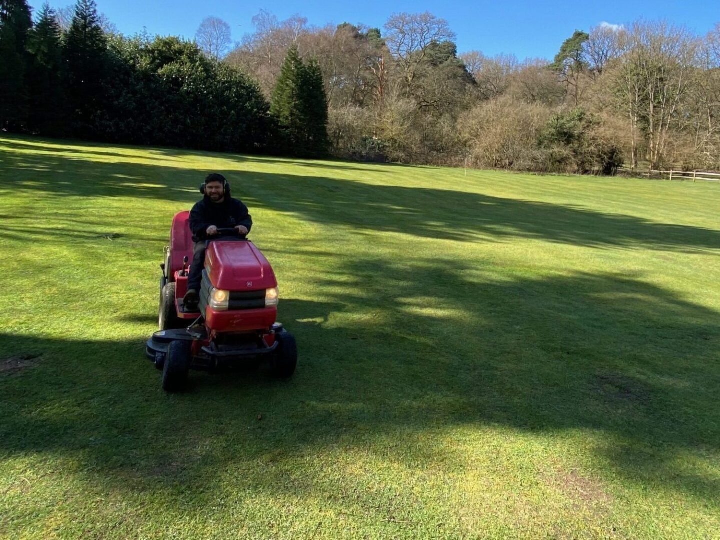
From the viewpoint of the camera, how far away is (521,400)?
376cm

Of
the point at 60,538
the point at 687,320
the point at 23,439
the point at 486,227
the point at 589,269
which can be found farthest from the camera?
the point at 486,227

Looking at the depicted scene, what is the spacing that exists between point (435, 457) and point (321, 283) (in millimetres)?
3683

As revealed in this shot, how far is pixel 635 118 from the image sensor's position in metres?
47.5

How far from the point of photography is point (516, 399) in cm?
376

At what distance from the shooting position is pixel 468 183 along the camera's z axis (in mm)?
24516

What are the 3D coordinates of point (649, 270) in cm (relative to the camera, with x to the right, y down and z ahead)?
(473, 0, 859)

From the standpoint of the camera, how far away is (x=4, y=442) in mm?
2816

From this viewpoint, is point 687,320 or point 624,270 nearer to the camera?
point 687,320

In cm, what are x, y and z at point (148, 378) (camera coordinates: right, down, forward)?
(-147, 76, 368)

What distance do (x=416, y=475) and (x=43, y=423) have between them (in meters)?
2.13

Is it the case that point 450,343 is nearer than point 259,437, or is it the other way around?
point 259,437

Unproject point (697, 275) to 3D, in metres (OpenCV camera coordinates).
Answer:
(5.48, 0.09, 8.55)

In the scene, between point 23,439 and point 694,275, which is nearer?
point 23,439

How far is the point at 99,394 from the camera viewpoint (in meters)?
3.40

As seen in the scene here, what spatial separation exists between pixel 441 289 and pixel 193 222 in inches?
137

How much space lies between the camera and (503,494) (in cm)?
270

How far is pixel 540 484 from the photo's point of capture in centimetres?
280

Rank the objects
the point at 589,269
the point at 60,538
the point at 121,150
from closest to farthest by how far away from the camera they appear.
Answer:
the point at 60,538, the point at 589,269, the point at 121,150

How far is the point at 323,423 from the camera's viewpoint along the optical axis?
128 inches

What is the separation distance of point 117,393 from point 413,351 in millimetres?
2328

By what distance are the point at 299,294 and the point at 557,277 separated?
13.1 feet

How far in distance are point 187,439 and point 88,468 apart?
0.51 m
